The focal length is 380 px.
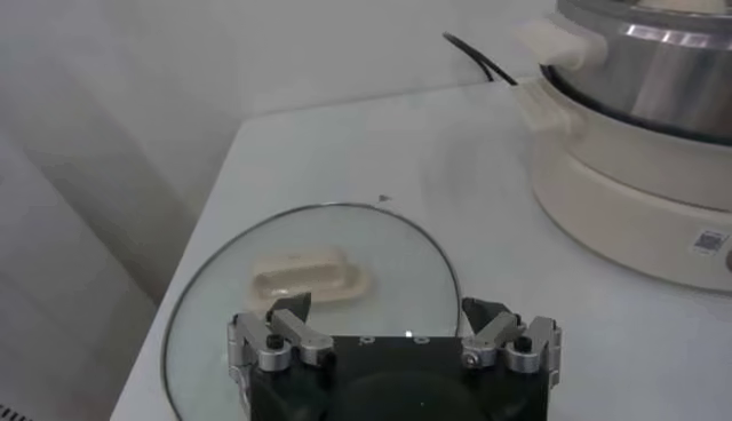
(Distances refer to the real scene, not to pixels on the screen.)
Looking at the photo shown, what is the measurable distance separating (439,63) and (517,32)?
33.9cm

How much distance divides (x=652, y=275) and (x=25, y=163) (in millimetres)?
807

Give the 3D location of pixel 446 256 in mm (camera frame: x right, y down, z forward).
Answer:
(82, 46, 393)

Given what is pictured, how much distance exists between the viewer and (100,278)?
2.165 ft

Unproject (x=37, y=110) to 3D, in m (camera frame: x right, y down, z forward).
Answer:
(-0.560, -0.172, 0.631)

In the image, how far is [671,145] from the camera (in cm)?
26.7

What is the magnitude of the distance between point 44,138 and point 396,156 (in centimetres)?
63.4

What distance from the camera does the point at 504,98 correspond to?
2.041ft

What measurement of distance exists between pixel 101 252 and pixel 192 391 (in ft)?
1.62

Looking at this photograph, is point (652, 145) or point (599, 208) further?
point (599, 208)

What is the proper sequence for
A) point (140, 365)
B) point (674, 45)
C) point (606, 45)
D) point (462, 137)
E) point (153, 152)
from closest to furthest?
point (674, 45) < point (606, 45) < point (140, 365) < point (462, 137) < point (153, 152)

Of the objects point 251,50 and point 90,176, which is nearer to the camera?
point 251,50

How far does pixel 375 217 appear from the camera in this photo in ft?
1.47

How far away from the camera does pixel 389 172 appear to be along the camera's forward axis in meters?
0.52

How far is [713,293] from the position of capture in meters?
0.33

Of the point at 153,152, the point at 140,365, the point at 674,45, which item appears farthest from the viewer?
the point at 153,152

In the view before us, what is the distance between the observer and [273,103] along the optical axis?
0.67m

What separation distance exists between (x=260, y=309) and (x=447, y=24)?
0.53 meters

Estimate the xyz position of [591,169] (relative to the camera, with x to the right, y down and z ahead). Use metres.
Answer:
(0.202, -0.038, 0.336)

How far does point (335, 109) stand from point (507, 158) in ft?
1.03

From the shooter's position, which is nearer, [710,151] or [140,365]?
[710,151]

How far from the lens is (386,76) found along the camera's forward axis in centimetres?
65.7

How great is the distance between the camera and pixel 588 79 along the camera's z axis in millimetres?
298
